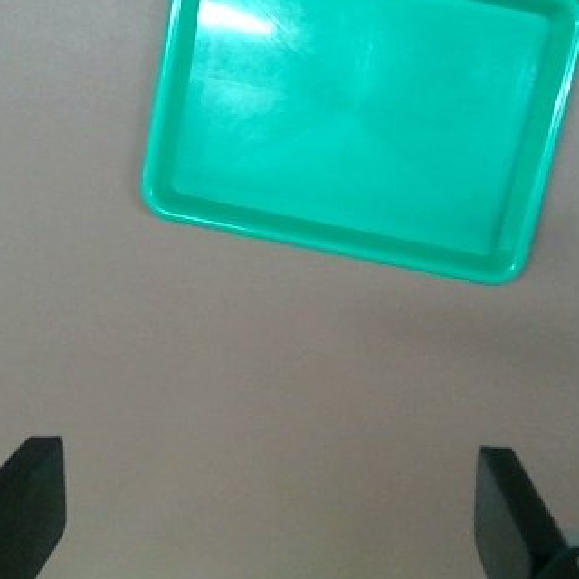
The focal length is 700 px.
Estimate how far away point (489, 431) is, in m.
0.66
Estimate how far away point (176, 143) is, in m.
0.62
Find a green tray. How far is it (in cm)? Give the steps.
Pixel: (364, 100)
Endpoints: (162, 61), (555, 142)
Span in the image = √((555 - 162)² + (142 - 61)²) = 401 px
True span ≈ 33.5 cm
Depth = focal length × true span / span in the image = 700 × 33.5 / 401 = 58.5 cm
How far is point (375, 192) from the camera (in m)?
0.62
